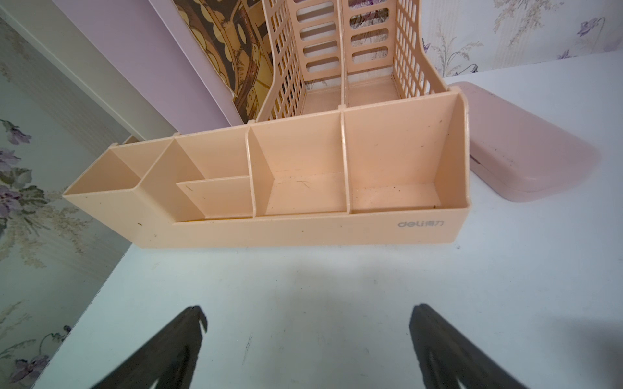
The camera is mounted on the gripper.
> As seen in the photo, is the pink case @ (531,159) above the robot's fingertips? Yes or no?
yes
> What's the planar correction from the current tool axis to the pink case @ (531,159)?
0.187 m right / 0.028 m up
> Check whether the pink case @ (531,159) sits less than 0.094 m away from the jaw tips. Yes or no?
no
